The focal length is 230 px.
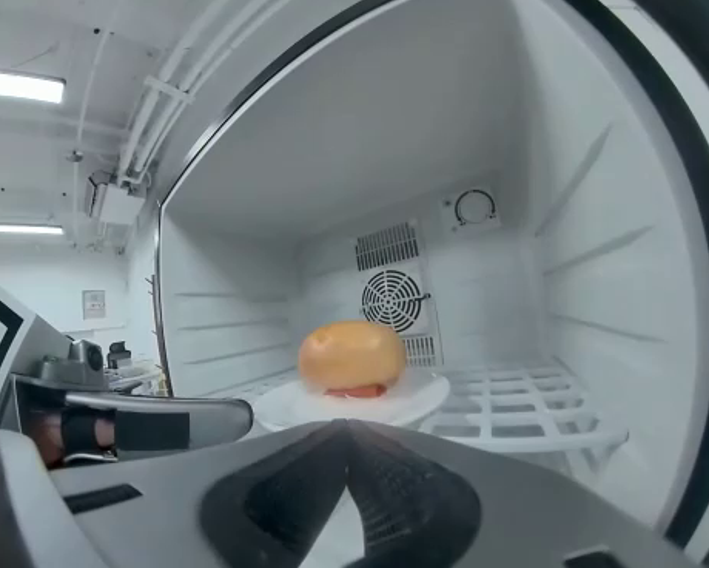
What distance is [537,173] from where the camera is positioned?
0.146m

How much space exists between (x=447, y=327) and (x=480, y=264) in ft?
0.267

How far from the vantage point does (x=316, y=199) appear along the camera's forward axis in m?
0.280

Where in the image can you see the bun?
(352, 357)

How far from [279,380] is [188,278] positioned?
18.5 cm

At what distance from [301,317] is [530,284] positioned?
12.69 inches

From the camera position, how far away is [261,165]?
20.3 centimetres

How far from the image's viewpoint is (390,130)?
0.180m

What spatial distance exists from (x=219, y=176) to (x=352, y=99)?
145 millimetres

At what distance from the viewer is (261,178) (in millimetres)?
220

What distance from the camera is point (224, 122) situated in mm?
154

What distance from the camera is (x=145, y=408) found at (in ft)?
0.248

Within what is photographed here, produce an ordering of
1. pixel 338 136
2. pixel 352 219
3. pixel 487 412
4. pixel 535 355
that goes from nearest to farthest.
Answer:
1. pixel 487 412
2. pixel 338 136
3. pixel 535 355
4. pixel 352 219

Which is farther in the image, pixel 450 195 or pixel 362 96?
pixel 450 195

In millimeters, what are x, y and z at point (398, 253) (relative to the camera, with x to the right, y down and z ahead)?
(56, -39, 294)

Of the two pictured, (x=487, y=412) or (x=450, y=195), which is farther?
(x=450, y=195)

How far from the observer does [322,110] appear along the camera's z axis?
15.4 cm

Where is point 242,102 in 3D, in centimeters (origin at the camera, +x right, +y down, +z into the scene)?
(-8.2, -13.6, 14.1)
